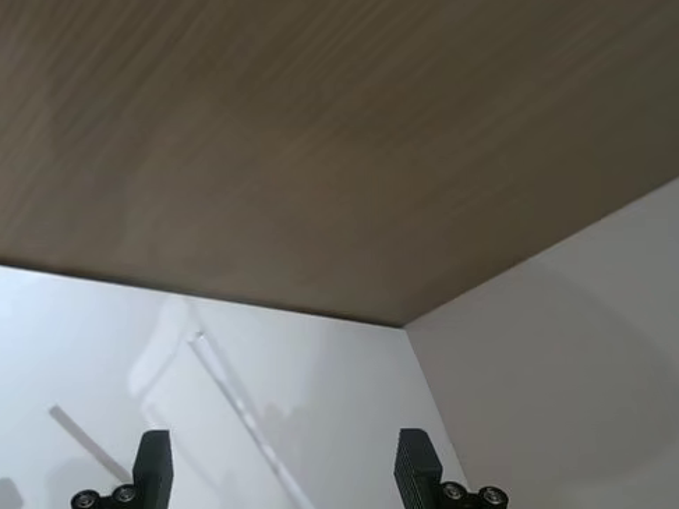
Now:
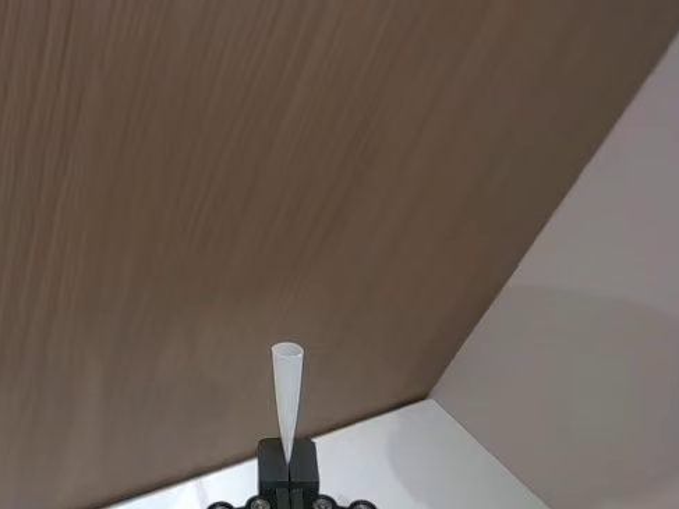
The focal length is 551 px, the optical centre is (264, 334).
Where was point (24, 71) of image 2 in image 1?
out of view
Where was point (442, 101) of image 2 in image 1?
[603, 40]
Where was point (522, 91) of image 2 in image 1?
[669, 66]
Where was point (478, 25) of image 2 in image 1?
out of view
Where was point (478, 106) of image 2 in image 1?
[627, 63]
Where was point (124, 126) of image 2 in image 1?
out of view
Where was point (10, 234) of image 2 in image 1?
out of view
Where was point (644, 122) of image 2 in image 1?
out of view
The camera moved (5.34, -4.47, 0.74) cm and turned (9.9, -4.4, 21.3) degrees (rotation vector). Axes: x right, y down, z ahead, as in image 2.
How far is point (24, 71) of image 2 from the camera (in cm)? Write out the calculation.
Match in image 1: out of view, so can't triangulate
Depth ≈ 20.2 cm
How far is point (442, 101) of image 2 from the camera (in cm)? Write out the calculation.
Match in image 1: (603, 40)
Lens distortion: small
With the camera's turn undone = (603, 40) rotated by (-9.9, 4.4, -21.3) degrees = (520, 40)
Parallax in x = 520 - 442 = 78 px
Pixels from centre = 520 - 264 = 256 px
Depth = (focal length * move right - pixels from centre * move ahead) / parallax = (551 * 5.34 - 256 * 0.74) / 78 = (2942.34 - 189.44) / 78 = 2752.9 / 78 = 35.3 cm
